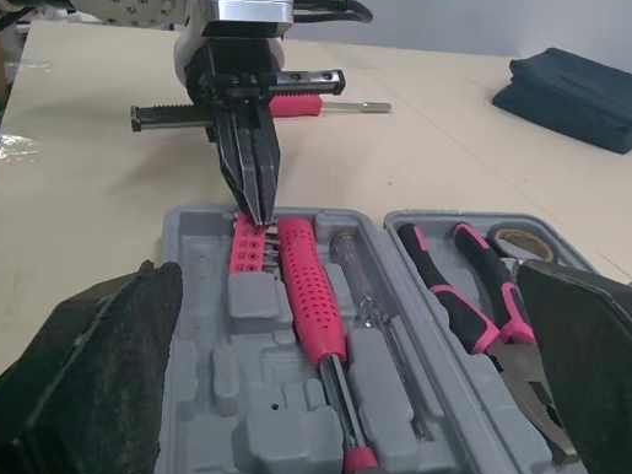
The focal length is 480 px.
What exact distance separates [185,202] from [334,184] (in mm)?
113

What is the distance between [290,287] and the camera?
239mm

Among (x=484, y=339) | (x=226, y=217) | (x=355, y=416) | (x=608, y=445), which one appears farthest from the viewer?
(x=226, y=217)

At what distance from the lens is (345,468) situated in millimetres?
169

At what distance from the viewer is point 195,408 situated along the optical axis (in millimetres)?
182

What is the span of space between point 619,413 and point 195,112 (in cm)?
25.7

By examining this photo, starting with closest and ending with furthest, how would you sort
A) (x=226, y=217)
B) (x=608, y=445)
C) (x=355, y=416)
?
(x=608, y=445) < (x=355, y=416) < (x=226, y=217)

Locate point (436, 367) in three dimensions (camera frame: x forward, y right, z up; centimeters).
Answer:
(20.6, 5.1, -5.5)

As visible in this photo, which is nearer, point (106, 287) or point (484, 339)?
point (106, 287)

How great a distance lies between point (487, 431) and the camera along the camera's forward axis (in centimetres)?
18.7

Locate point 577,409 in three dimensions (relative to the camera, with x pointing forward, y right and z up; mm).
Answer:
(78, 42, -28)

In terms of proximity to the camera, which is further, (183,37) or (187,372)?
(183,37)

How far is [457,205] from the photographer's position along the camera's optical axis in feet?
1.220

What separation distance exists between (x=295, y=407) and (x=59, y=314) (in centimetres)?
13.2

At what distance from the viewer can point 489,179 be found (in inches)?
16.78

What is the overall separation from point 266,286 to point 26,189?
0.172 metres

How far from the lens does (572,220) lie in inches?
15.26

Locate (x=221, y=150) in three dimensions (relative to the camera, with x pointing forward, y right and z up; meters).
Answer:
(0.263, -0.051, 0.047)

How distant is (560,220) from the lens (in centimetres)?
38.4

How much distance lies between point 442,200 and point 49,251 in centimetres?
26.7

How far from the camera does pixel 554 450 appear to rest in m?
0.185

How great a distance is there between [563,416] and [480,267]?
0.206 m

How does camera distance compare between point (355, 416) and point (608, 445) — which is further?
point (355, 416)
